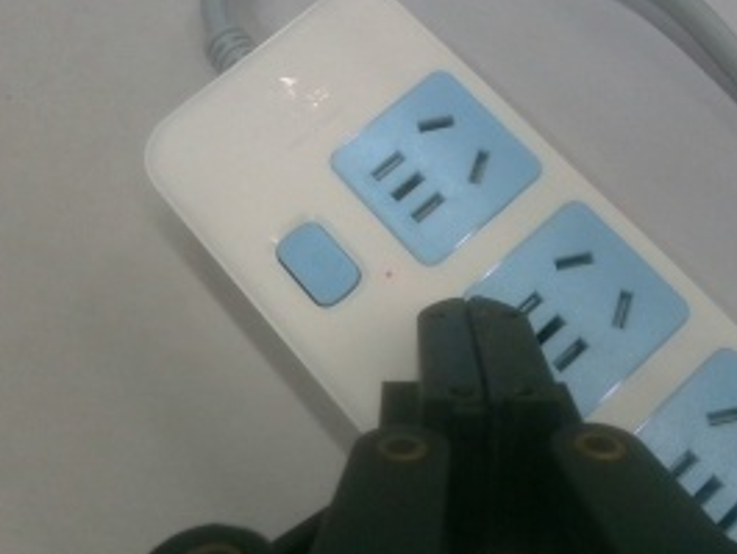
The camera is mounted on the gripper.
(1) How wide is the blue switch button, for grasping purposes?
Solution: approx. 1.1 cm
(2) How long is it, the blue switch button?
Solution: approx. 1.8 cm
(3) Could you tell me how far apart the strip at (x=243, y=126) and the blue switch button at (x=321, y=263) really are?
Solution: approx. 3.7 cm
